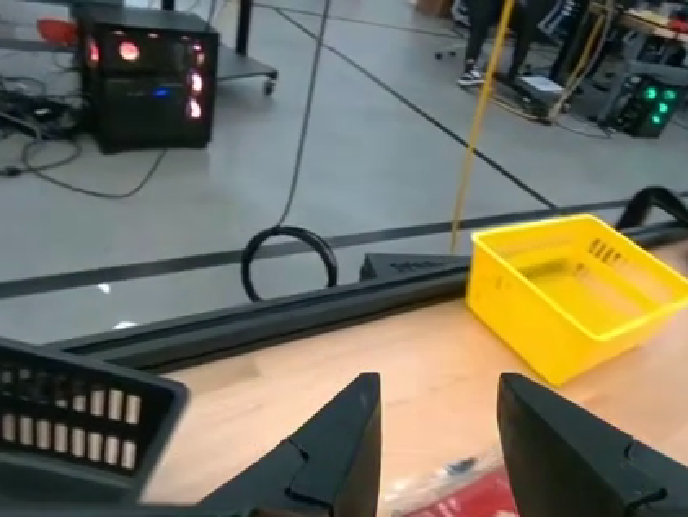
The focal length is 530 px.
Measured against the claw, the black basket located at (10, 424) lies left.
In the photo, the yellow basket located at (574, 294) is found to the right of the gripper.
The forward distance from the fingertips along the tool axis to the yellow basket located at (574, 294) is 315 millimeters.
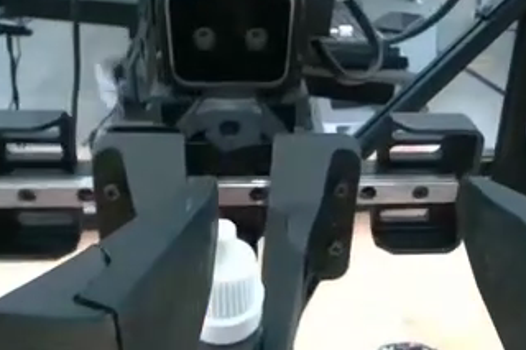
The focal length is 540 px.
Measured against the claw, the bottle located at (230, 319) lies left.
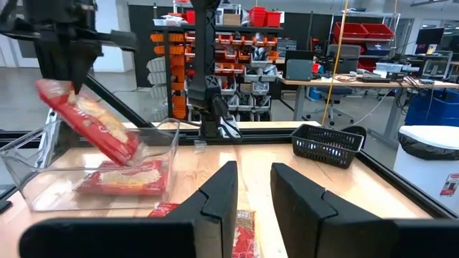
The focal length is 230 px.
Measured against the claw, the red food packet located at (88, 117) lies left.
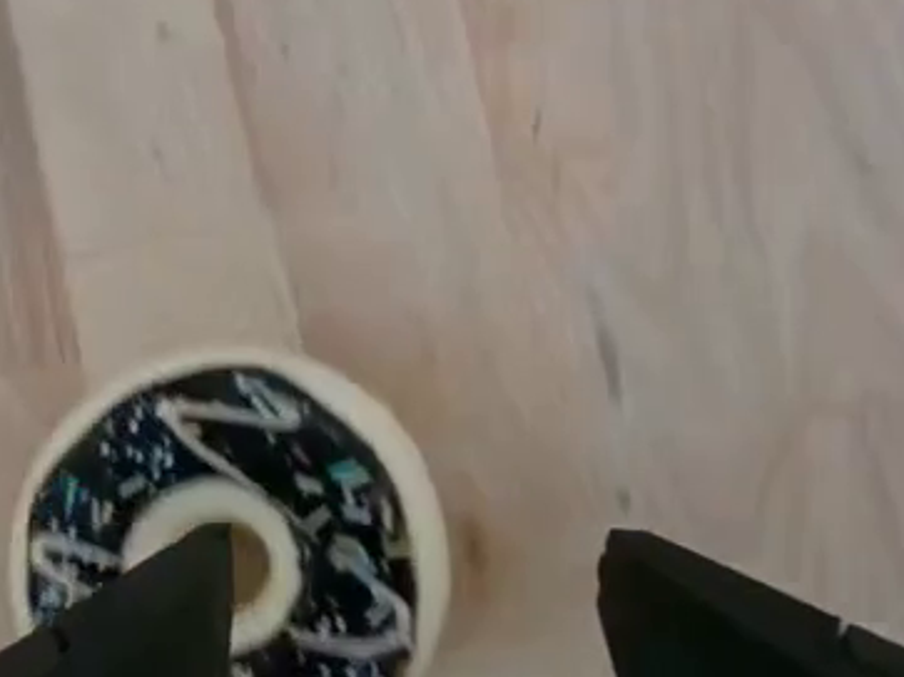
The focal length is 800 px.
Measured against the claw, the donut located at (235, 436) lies left.
